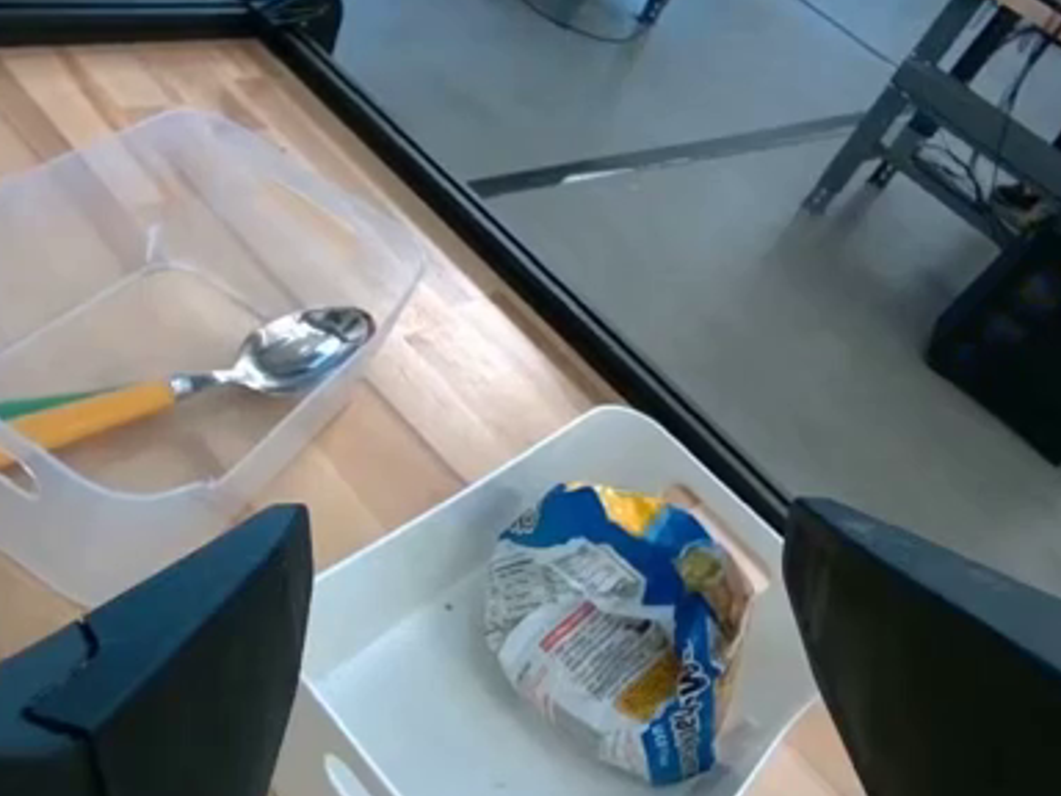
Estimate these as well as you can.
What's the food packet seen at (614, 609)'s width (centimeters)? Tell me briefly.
My estimate is 8.9 centimeters.

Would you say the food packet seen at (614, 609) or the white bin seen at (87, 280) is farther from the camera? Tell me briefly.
the white bin

